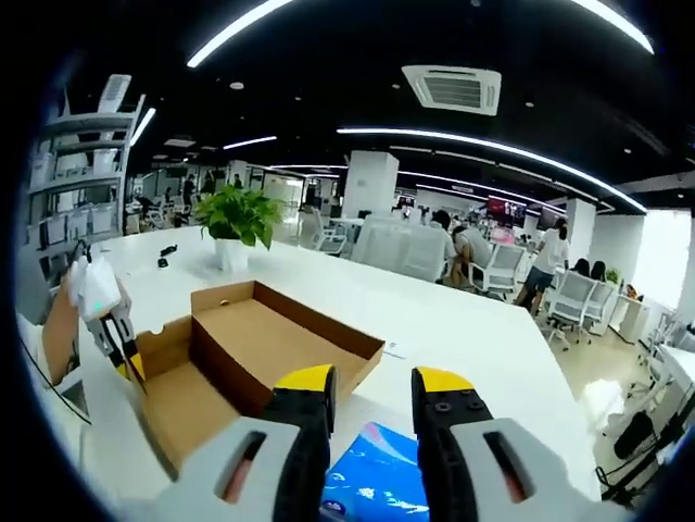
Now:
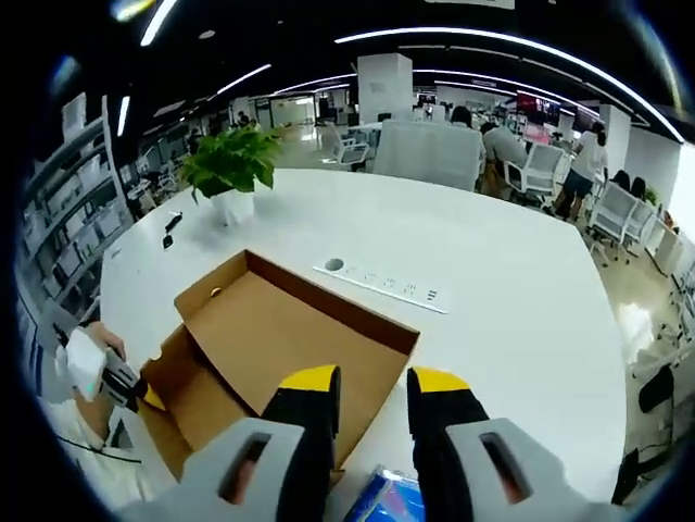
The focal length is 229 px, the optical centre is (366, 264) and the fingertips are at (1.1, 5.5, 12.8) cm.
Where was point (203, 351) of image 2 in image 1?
[212, 338]
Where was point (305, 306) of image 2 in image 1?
[299, 327]
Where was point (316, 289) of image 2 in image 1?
[311, 312]
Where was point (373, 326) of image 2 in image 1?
[350, 340]
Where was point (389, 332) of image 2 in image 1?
[362, 343]
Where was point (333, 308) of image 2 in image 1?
[321, 327]
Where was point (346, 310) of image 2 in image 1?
[332, 328]
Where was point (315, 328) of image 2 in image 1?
[305, 343]
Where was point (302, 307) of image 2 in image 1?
[296, 327]
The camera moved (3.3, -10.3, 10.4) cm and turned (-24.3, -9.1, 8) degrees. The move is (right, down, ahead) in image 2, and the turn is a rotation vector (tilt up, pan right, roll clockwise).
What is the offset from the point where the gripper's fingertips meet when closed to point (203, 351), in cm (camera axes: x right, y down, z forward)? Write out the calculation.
Match in image 1: (212, 338)
Lens distortion: noticeable, but triangulation still works here
With the camera's turn undone = (212, 338) rotated by (24.3, 9.1, -8) degrees = (270, 252)
Shift in y = 252 − 351 = -99 px
Pixels from centre = 252 − 264 = -12 px
Depth = (focal length × move down − pixels from centre × move ahead) / shift = (229 × (-10.3) − (-12) × 10.4) / (-99) = (-2358.7 − (-124.8)) / (-99) = -2233.9 / (-99) = 22.6 cm
Right of the camera ≈ -21.2 cm
Down from the camera ≈ 11.3 cm
Offset = (right, down, depth) − fingertips = (-21.2, 11.3, 22.6) − (1.1, 5.5, 12.8) = (-22.3, 5.8, 9.8) cm
Would closing now pinch that exact spot? no
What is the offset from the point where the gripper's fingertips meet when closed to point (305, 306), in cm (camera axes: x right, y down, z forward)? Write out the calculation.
Match in image 1: (299, 327)
Lens distortion: small
With the camera's turn undone = (299, 327) rotated by (24.3, 9.1, -8) degrees = (341, 234)
Shift in y = 234 − 306 = -72 px
Pixels from centre = 234 − 264 = -30 px
Depth = (focal length × move down − pixels from centre × move ahead) / shift = (229 × (-10.3) − (-30) × 10.4) / (-72) = (-2358.7 − (-312)) / (-72) = -2046.7 / (-72) = 28.4 cm
Right of the camera ≈ -7.8 cm
Down from the camera ≈ 5.3 cm
Offset = (right, down, depth) − fingertips = (-7.8, 5.3, 28.4) − (1.1, 5.5, 12.8) = (-8.9, -0.2, 15.6) cm
Would closing now pinch that exact spot? no
